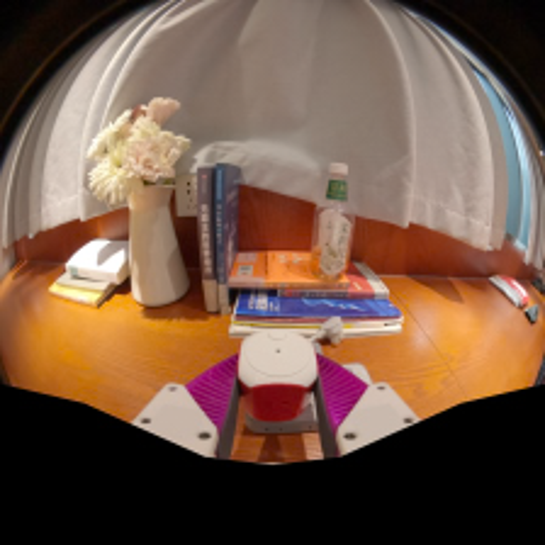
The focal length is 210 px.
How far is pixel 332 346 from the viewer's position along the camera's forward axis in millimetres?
296

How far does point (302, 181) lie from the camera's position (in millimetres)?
411

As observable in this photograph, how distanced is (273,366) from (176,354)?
20.9cm

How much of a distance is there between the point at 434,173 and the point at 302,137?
34.6 cm

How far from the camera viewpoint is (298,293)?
1.208 feet

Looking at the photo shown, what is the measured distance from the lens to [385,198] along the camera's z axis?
0.328 m

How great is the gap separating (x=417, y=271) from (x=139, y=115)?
0.781 meters

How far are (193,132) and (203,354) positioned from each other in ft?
1.493

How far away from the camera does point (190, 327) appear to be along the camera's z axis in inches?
12.64

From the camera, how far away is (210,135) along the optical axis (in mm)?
391

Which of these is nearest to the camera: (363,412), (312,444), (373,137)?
(363,412)

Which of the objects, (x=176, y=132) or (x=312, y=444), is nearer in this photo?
(x=312, y=444)

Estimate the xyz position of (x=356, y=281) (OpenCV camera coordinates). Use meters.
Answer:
(0.166, 0.018, 0.401)

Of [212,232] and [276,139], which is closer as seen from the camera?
[212,232]

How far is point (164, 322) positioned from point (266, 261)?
23.2 cm

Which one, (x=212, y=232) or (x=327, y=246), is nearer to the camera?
(x=212, y=232)

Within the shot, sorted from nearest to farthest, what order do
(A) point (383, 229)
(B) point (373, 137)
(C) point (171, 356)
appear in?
(C) point (171, 356) < (B) point (373, 137) < (A) point (383, 229)

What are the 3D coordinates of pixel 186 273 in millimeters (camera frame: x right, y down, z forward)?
(-177, 4, 411)

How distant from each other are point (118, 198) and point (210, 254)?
165mm

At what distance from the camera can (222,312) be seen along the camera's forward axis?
1.161ft

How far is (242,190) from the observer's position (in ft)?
1.414

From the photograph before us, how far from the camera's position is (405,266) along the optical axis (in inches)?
20.39

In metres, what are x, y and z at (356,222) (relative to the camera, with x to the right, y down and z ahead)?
(0.198, -0.117, 0.470)
